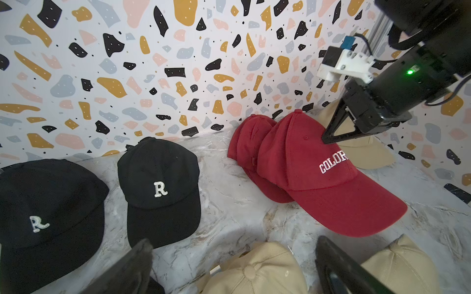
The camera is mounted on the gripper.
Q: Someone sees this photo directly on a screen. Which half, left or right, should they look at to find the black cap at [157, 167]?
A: Left
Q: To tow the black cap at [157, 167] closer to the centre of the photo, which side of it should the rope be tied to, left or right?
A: Right
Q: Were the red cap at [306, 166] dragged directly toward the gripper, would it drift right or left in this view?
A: Left
